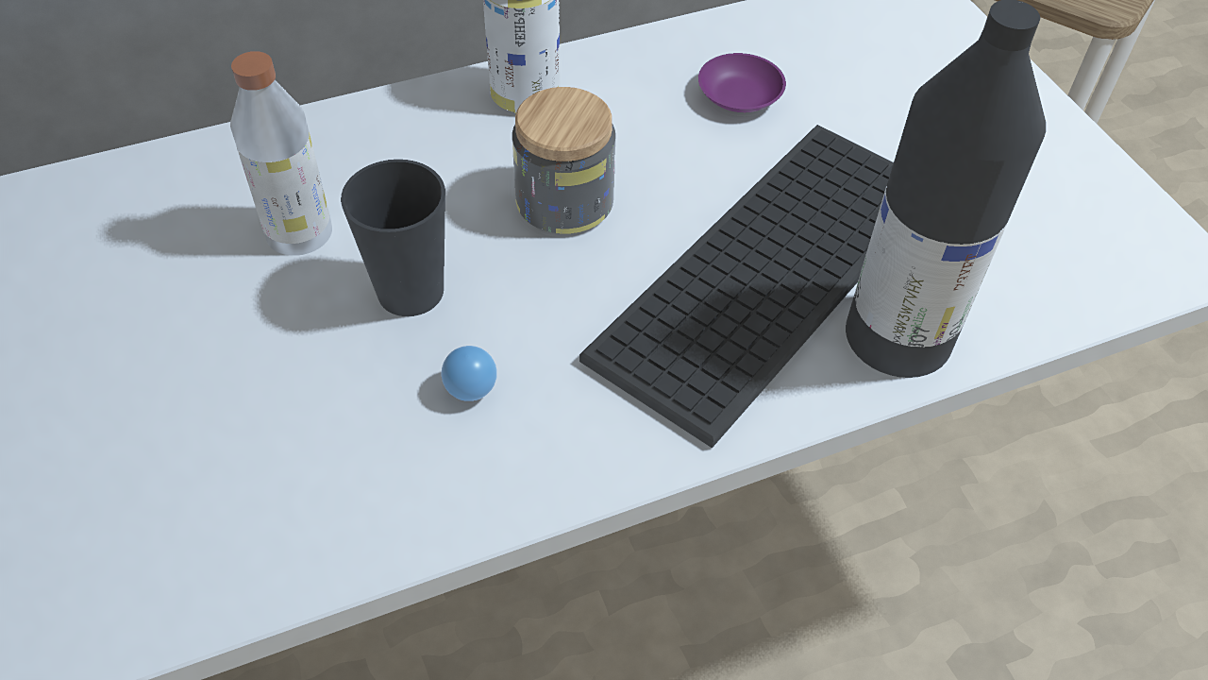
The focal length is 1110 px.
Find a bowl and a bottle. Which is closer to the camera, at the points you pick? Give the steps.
Bowl: pixel (742, 82), depth ~ 111.0 cm
Bottle: pixel (278, 159), depth ~ 87.5 cm
Depths: 87.5 < 111.0
Answer: bottle
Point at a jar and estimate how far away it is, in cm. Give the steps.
Pixel: (563, 160)
Edge pixels: (564, 87), (564, 232)
Apparent size = 232 - 87 = 145 px
Physical size ~ 12.3 cm
Distance = focal length * physical size / apparent size = 1110 * 12.3 / 145 = 94.2 cm
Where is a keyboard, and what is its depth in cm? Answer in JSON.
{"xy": [748, 288], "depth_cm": 92.3}
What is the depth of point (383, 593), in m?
0.77
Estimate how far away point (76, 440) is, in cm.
83.9
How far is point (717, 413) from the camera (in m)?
0.84
